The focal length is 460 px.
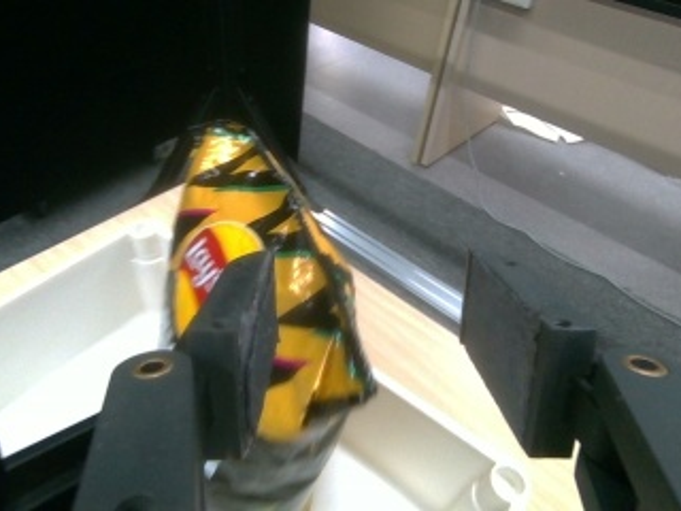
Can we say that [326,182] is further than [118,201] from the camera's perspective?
Yes

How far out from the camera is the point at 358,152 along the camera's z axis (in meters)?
1.716

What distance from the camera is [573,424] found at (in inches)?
2.96

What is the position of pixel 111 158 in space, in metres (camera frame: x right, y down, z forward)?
(-0.638, -0.270, 1.272)

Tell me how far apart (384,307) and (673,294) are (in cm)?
135.7

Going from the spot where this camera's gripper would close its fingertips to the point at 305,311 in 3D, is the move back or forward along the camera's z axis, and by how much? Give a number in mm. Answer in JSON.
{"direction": "forward", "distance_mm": 56}

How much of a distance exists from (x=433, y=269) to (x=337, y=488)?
3.585 feet

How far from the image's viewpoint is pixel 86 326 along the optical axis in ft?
1.059

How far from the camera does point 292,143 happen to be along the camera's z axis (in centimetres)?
136.4

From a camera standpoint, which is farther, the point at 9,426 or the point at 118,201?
the point at 118,201

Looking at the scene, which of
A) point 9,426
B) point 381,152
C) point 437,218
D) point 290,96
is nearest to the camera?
point 9,426

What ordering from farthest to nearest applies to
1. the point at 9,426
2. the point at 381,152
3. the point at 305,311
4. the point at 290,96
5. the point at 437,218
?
the point at 381,152, the point at 437,218, the point at 290,96, the point at 9,426, the point at 305,311

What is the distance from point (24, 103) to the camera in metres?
1.021

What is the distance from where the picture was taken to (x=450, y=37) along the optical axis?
4.532 ft

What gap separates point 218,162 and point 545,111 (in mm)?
1365

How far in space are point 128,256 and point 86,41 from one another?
0.968m

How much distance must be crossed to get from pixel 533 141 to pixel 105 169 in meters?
1.587

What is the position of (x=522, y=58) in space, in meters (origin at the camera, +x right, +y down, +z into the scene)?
(0.510, -0.553, 1.306)

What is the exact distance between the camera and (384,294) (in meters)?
0.401

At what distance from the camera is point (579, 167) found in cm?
179.9

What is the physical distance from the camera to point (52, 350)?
1.010 feet

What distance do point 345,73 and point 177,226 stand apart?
2140 mm

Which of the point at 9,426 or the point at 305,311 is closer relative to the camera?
the point at 305,311

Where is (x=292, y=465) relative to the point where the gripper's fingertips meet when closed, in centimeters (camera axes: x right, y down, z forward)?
(-2.4, 7.2, 6.0)

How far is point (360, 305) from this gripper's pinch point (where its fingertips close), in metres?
0.281

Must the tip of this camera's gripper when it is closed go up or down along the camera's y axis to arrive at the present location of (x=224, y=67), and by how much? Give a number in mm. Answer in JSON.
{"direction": "up", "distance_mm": 519}

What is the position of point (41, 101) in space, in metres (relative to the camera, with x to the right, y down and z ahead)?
(-0.690, -0.357, 1.044)
